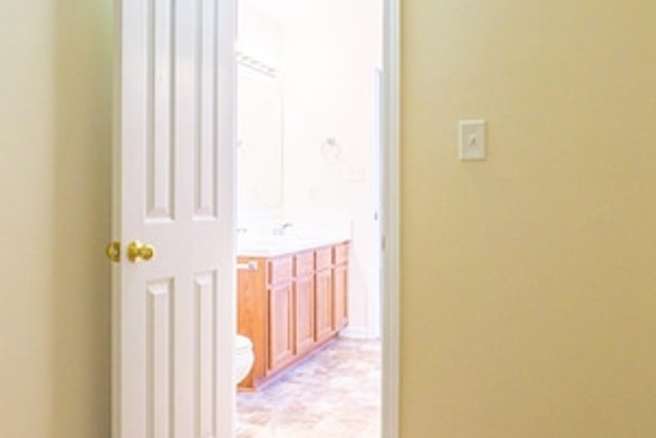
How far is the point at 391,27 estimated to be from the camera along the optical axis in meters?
2.19

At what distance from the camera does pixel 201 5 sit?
2184mm

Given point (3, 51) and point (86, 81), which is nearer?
point (3, 51)

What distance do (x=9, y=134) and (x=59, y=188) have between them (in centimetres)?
23

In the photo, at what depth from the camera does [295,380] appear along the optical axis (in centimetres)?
399

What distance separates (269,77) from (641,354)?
3.74 metres

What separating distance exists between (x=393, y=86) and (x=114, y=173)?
955 mm

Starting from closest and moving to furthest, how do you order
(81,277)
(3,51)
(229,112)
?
1. (3,51)
2. (81,277)
3. (229,112)

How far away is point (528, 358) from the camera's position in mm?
2049

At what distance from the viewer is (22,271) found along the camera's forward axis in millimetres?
1634

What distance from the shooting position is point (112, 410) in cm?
187

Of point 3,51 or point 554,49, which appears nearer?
point 3,51

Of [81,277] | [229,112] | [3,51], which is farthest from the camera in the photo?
[229,112]

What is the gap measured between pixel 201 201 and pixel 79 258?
477 mm

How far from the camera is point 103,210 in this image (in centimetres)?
196

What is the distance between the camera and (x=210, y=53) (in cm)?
224

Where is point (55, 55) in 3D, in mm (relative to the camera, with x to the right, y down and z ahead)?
(-750, -448, 1757)

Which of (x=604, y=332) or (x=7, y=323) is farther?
(x=604, y=332)

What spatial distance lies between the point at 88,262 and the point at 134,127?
42 centimetres

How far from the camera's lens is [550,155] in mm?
2030

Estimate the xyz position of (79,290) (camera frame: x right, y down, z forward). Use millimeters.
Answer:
(-723, 209, 1847)

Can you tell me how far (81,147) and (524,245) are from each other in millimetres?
1376

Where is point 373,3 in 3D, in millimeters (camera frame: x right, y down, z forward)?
(332, -1603, 4872)
